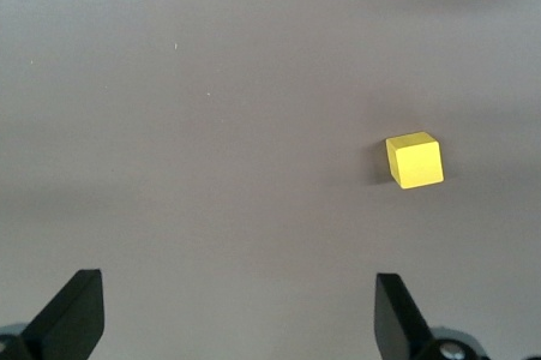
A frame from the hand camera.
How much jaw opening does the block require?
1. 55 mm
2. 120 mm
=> 1. 55 mm
